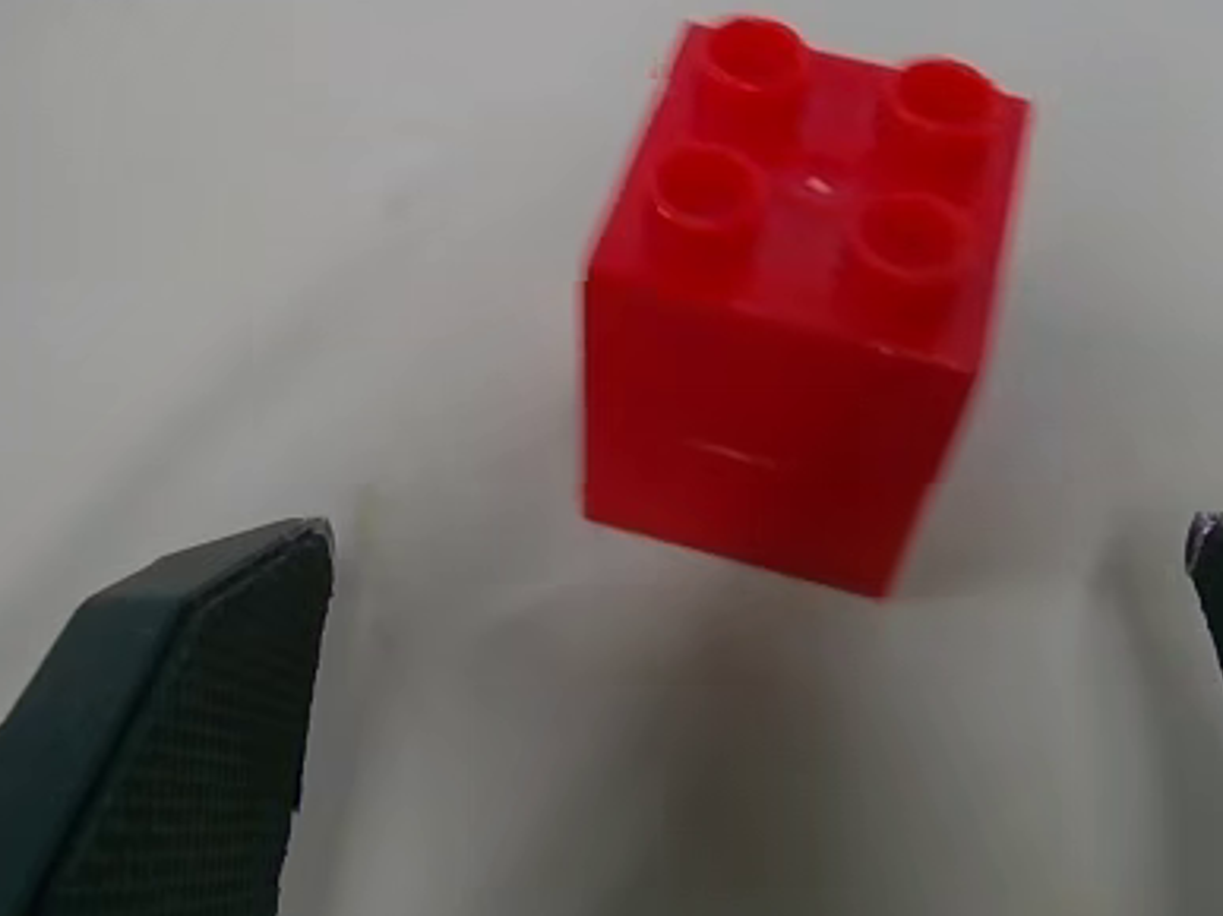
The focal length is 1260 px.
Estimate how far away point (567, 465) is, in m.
0.129
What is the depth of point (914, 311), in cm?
9.2
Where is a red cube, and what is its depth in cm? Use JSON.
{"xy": [794, 266], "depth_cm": 9.7}
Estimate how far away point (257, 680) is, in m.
0.083
